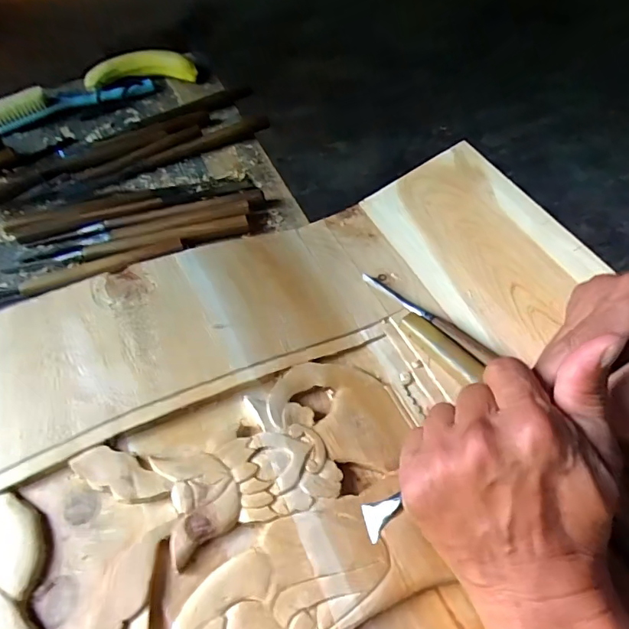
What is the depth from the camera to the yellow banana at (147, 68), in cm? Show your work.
Edges: (83, 78), (197, 70)
Real size parallel to the image plane: about 16.3 cm
Size in pixels = sqrt((197 - 83)^2 + (78 - 70)^2) = 114 px
Focal length: about 480 px
Distance = focal length * real size / size in pixels = 480 * 16.3 / 114 = 68.6 cm
